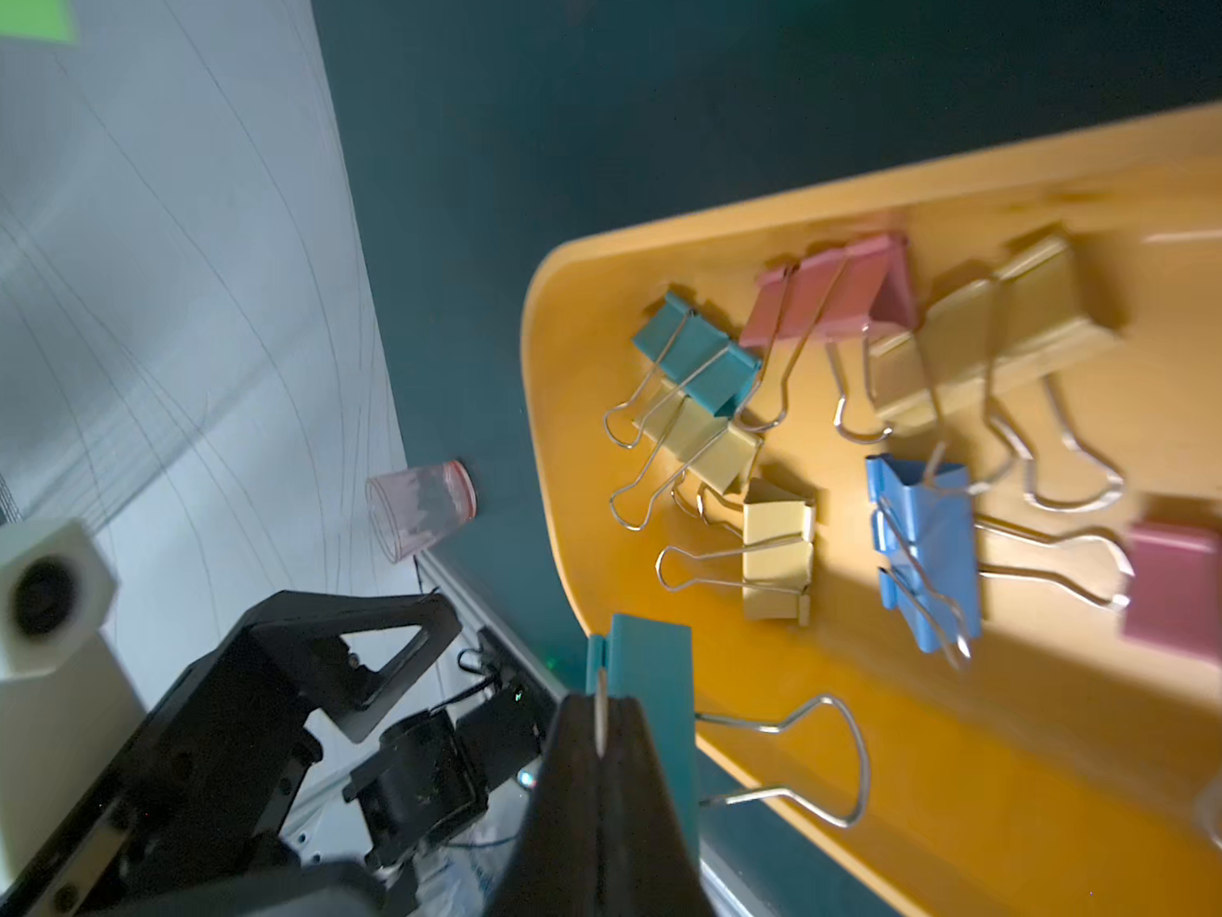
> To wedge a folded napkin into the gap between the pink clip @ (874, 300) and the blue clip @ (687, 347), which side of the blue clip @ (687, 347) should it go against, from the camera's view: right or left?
right
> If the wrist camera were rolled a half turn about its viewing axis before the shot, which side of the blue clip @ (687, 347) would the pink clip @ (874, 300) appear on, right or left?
left
